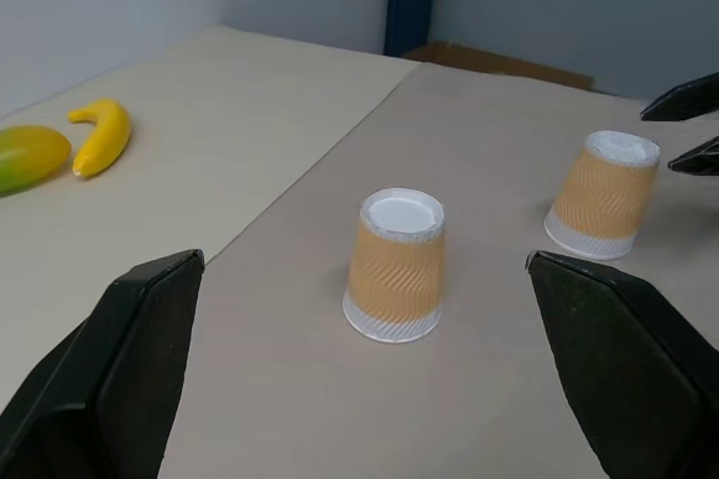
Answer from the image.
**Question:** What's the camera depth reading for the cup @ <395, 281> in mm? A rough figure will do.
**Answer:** about 298 mm

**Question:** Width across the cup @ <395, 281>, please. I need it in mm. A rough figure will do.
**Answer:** about 58 mm

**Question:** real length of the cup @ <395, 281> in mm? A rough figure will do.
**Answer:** about 100 mm

